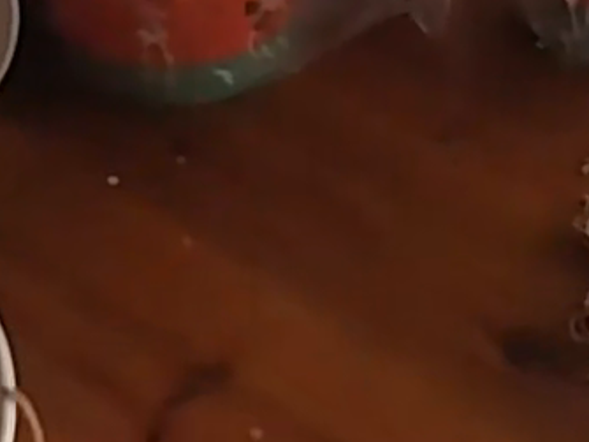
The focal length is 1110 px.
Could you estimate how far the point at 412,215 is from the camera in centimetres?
53.4

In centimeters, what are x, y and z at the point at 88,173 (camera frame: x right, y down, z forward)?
(-9.6, -2.2, 54.4)

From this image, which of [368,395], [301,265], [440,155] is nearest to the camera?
[368,395]

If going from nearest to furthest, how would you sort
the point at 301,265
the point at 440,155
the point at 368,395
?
the point at 368,395, the point at 301,265, the point at 440,155

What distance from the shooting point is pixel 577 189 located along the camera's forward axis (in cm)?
54.2

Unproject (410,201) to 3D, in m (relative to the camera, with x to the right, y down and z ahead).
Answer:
(0.057, -0.009, 0.541)

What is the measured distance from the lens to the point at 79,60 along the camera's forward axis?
0.59 meters

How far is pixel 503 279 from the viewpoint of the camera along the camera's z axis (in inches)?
19.87

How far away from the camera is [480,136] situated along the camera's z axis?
0.57 m

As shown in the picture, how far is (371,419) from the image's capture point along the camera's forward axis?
1.494 feet

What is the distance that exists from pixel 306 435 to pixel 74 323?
0.11 m

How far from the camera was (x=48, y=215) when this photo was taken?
1.691ft

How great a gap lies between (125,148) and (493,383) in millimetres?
218

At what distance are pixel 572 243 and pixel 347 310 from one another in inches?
4.53

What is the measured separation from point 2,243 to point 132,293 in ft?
0.19

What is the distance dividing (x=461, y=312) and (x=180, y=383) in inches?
5.02

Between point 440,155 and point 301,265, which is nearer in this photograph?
point 301,265

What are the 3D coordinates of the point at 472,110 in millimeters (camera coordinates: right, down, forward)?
(95, -59, 591)

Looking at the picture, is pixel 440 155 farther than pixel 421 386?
Yes

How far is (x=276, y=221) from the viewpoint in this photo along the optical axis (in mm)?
533

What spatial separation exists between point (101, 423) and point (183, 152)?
0.17 m

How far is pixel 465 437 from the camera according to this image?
0.45 metres
